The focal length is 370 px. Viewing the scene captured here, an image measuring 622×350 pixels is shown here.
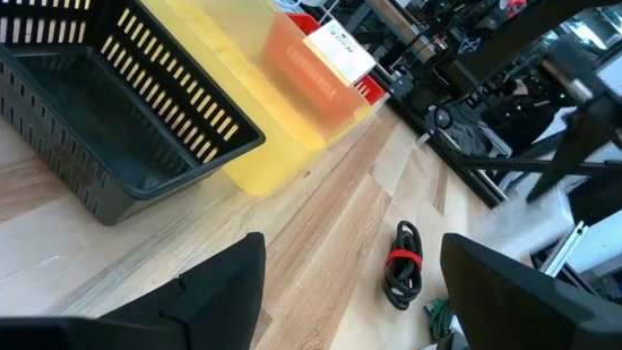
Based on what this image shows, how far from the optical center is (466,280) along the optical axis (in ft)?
0.291

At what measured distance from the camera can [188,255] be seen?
223 millimetres

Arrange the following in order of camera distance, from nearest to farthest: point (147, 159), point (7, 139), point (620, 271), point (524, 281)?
point (524, 281), point (7, 139), point (147, 159), point (620, 271)

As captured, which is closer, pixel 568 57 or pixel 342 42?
pixel 568 57

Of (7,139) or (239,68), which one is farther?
(239,68)

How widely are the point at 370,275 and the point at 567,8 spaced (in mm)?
460

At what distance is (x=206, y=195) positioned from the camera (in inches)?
10.37

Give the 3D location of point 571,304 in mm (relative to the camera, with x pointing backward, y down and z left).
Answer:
(-61, 23, -46)

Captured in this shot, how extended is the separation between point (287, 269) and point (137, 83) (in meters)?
0.175

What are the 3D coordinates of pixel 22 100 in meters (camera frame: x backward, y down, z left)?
(-0.188, -0.037, 0.144)

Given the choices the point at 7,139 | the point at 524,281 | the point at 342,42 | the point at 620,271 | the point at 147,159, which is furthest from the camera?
the point at 620,271

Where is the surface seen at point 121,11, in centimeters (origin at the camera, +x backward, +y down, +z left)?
(-25.9, -11.2, 13.1)

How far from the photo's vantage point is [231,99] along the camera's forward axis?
251 mm

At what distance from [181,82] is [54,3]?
88mm

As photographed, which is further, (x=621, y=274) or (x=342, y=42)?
(x=621, y=274)

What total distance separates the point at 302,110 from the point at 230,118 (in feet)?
0.631

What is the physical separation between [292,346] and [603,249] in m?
4.389

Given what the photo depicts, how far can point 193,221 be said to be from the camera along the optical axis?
241 millimetres

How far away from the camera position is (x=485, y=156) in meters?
0.716

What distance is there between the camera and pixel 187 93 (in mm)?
259

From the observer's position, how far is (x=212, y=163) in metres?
0.212

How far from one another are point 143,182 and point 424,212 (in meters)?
0.369

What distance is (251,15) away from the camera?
42.4 centimetres
